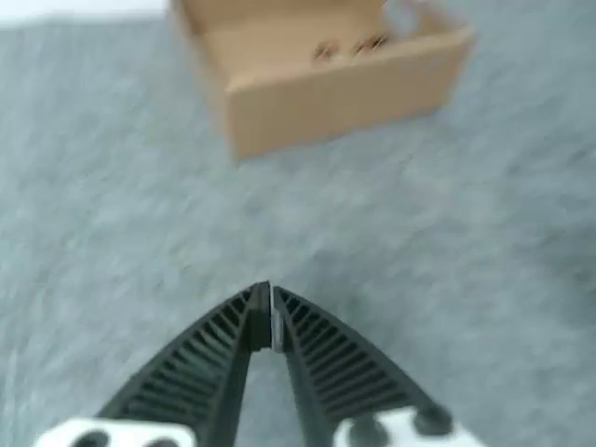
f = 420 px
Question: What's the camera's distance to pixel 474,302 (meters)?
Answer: 0.253 meters

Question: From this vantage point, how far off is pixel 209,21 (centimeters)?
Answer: 41.0 centimeters

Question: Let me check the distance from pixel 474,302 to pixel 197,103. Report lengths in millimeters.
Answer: 257 millimeters

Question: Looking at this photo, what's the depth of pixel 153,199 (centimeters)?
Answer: 28.5 centimeters

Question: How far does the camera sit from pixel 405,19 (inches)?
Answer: 14.7 inches

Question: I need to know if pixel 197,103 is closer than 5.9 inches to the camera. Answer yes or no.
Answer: no

